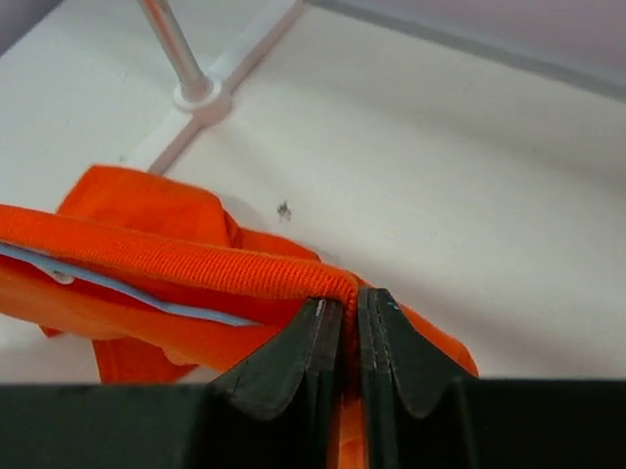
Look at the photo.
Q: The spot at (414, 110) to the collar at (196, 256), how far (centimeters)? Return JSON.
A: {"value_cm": 42.0}
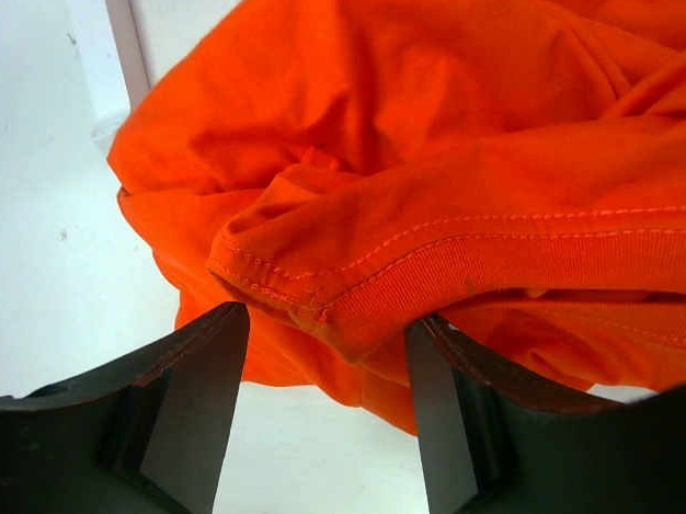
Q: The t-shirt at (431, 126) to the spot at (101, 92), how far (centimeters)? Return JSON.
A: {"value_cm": 19.9}
